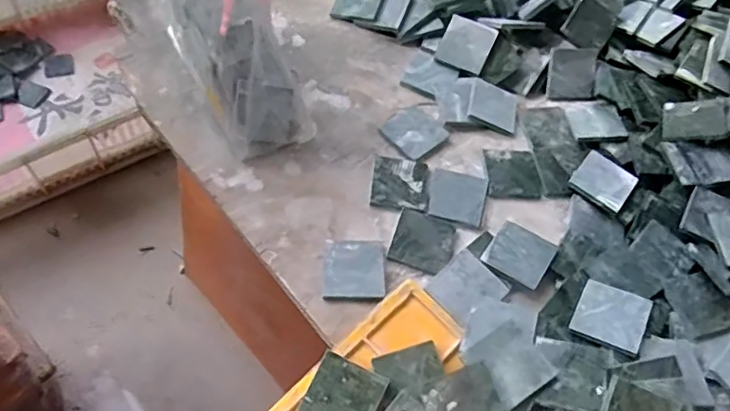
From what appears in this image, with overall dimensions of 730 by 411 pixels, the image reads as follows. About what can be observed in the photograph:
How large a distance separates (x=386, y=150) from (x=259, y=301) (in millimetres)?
317

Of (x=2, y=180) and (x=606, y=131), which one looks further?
(x=2, y=180)

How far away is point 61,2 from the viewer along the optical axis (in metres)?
1.036

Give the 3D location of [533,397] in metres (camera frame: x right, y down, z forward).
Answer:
(0.113, 0.129, 0.389)

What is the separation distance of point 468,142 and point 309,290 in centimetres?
20.9

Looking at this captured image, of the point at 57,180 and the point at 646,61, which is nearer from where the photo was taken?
the point at 646,61

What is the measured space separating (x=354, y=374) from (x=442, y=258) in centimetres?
12.3

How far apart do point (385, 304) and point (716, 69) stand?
37.4 cm

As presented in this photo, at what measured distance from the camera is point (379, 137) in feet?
1.738

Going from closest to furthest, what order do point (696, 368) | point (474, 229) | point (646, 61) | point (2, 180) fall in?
point (696, 368) → point (474, 229) → point (646, 61) → point (2, 180)

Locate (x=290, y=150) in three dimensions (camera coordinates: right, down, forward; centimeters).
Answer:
(-6.6, -4.9, 51.6)

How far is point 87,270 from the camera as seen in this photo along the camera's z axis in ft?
3.016

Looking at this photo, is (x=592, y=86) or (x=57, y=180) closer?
(x=592, y=86)

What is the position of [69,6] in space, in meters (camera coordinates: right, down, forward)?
(-0.533, -0.358, 1.045)

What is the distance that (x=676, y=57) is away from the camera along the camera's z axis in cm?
56.7

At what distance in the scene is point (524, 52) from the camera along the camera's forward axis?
1.877ft

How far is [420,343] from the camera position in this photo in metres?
0.423

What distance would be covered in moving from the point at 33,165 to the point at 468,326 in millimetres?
731

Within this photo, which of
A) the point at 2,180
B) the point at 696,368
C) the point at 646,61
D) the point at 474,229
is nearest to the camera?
the point at 696,368

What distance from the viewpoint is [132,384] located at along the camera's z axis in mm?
852

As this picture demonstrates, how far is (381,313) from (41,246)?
710 mm

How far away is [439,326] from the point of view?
436 mm

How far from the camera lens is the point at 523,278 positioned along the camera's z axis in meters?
0.458
